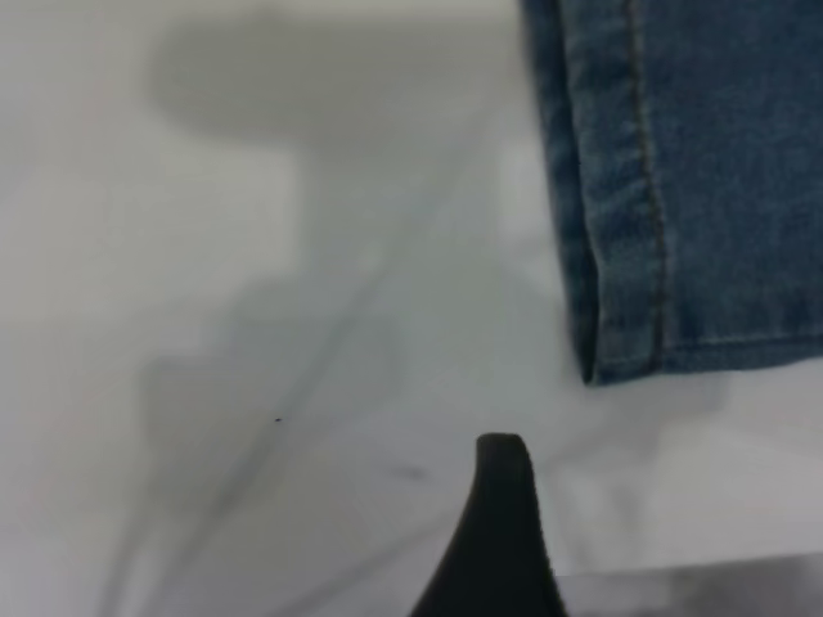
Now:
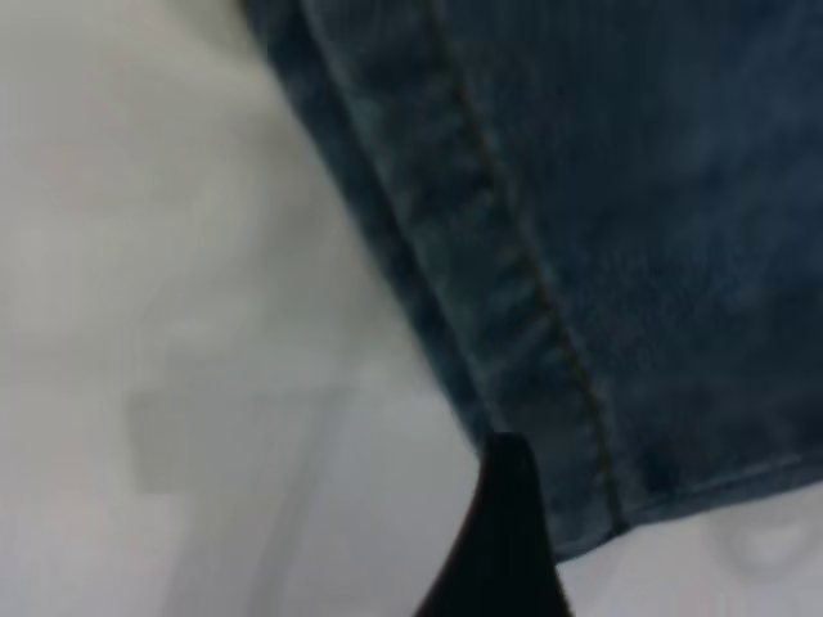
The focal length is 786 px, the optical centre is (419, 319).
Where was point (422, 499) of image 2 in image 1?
[473, 381]
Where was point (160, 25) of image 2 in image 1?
out of view
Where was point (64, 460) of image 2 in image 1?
[217, 278]
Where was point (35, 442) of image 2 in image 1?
[200, 258]
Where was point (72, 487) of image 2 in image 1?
[215, 303]
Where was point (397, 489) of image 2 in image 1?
[457, 367]
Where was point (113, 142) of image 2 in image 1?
[329, 43]
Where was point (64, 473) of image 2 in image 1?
[213, 289]
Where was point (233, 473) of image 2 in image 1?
[338, 322]
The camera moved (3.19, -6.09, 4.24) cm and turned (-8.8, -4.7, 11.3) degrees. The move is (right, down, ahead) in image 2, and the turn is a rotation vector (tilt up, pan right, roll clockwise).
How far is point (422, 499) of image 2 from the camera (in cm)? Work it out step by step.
Same point in image 1: (473, 381)
Lens distortion: small
Without the rotation = (473, 381) rotated by (8.8, 4.7, -11.3) degrees = (537, 242)
Disparity in y = 242 - 499 = -257 px
Pixels from centre = 242 - 319 = -77 px
Depth = (focal length · move down - pixels from centre · move ahead) / disparity = (786 · (-6.09) - (-77) · 4.24) / (-257) = (-4786.74 - (-326.48)) / (-257) = -4460.26 / (-257) = 17.4 cm
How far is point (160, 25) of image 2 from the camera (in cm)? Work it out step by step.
Same point in image 1: out of view, so can't triangulate
Depth by eye ≈ 13.5 cm
